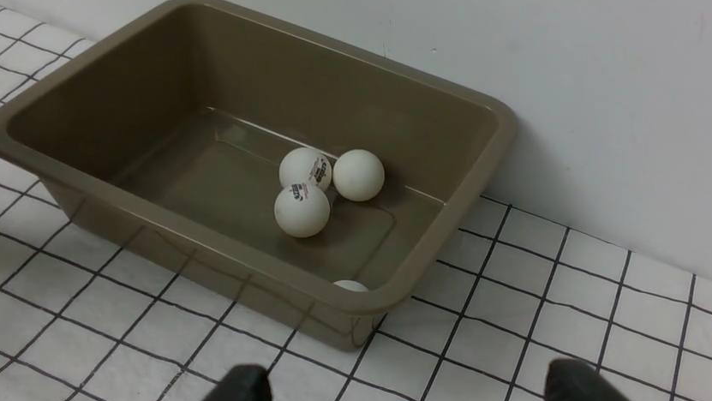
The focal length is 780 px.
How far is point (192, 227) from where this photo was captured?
1.482 feet

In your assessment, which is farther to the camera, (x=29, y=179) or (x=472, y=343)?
(x=29, y=179)

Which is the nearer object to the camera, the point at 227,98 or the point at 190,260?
the point at 190,260

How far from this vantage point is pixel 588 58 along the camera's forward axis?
1.655 feet

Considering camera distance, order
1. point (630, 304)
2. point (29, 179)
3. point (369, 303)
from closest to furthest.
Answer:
point (369, 303), point (630, 304), point (29, 179)

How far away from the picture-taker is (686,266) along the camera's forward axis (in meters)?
0.566

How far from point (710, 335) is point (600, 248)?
0.099 meters

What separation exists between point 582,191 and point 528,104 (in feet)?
0.262

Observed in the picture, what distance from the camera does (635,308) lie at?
0.539 meters

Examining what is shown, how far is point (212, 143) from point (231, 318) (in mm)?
181

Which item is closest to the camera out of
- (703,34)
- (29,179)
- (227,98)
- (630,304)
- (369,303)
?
(369,303)

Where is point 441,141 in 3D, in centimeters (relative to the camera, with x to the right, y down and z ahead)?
(6.4, -4.4, 58.1)

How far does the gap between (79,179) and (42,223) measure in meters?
0.107

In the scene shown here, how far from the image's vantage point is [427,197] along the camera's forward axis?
61.1 cm

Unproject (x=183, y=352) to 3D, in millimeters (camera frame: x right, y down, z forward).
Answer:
(-108, 96, 491)

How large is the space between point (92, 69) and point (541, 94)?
316 mm

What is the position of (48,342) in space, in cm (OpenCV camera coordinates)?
(-19.1, 8.8, 49.0)

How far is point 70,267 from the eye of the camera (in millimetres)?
536

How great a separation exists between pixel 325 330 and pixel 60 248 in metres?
0.201

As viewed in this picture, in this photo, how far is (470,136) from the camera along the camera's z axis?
22.23 inches

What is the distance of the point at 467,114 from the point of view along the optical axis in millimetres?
557

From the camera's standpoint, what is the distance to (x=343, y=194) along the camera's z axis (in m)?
0.589

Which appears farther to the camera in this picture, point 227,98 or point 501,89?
point 227,98
